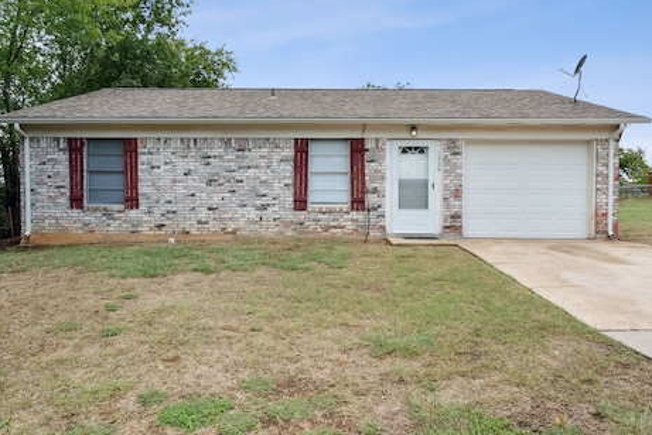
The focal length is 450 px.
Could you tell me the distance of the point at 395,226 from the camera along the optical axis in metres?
10.0

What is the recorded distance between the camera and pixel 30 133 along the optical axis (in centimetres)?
965

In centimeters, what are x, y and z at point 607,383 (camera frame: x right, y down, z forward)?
(177, 105, 288)

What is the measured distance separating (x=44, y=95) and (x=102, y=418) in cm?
1559

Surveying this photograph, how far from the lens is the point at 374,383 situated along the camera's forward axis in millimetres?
2868

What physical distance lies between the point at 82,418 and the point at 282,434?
3.69 feet

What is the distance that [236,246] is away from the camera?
8.81m

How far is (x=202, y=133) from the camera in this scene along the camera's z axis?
9.85 meters

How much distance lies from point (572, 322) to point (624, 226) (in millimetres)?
10804

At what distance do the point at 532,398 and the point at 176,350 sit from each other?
2478mm

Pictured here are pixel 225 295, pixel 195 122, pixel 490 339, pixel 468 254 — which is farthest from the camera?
pixel 195 122

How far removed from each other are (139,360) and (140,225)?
23.5 feet

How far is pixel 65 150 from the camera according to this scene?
9.72 m

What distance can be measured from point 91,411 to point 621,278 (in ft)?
20.5

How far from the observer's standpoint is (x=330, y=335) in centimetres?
378

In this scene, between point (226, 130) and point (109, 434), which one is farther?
point (226, 130)

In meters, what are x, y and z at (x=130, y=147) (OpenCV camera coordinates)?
(-4.26, -1.52, 9.80)

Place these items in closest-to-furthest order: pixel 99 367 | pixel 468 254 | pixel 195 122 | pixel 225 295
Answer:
pixel 99 367
pixel 225 295
pixel 468 254
pixel 195 122

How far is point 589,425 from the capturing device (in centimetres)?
237

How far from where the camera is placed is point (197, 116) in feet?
31.4

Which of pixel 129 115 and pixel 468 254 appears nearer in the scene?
pixel 468 254

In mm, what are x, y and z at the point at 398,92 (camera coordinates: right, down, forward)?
(1968, -3433, 12588)

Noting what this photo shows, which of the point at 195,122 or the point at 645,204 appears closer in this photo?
the point at 195,122
